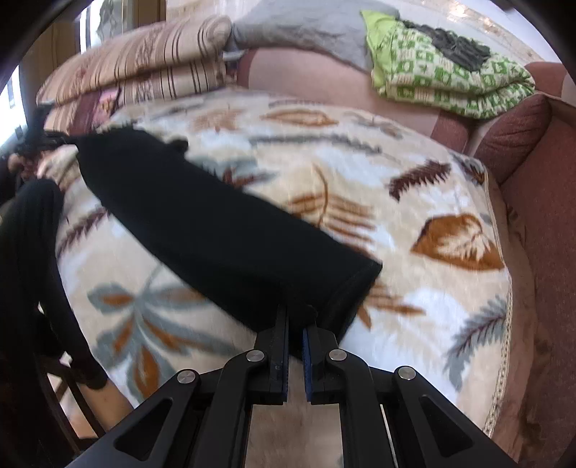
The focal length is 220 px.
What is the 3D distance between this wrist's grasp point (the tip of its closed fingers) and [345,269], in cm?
6.1

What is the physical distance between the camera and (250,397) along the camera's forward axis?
2.52 inches

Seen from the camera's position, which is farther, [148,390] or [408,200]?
[408,200]

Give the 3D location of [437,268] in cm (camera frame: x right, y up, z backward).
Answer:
(15.6, -1.4, -19.6)

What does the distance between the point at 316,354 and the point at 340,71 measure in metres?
0.69

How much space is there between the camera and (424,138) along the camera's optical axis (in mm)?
426

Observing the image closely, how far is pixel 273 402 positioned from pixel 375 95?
66.4 cm

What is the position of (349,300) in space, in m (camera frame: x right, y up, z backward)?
(0.041, -0.031, -0.147)

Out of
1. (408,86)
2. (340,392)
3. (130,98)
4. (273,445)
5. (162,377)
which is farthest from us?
(130,98)

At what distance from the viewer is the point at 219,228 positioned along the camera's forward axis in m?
0.18

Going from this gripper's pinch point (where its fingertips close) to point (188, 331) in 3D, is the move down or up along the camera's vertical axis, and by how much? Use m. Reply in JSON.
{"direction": "down", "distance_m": 0.020}

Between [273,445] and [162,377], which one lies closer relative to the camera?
[273,445]

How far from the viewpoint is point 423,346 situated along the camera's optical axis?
5.72 inches

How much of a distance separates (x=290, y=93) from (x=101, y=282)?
2.322ft

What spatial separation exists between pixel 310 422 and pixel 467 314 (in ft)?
0.58

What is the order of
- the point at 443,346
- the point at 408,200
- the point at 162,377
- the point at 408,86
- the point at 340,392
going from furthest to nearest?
the point at 408,86, the point at 408,200, the point at 443,346, the point at 162,377, the point at 340,392

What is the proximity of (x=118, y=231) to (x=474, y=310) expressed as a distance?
395mm

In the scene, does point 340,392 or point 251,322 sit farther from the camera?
point 251,322

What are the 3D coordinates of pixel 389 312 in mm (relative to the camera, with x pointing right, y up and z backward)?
(81, -47, -164)

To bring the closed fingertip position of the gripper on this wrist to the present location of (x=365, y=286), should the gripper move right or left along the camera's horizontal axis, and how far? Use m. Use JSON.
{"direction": "right", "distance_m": 0.059}

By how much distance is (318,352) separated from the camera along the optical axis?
0.259ft

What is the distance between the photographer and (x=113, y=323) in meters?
0.14

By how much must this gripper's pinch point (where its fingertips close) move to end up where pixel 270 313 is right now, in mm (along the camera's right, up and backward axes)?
(-14, -2, -12)

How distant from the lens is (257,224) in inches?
7.47

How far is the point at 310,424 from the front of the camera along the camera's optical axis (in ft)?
0.37

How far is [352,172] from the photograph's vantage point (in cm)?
27.8

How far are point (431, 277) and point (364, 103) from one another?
0.54 meters
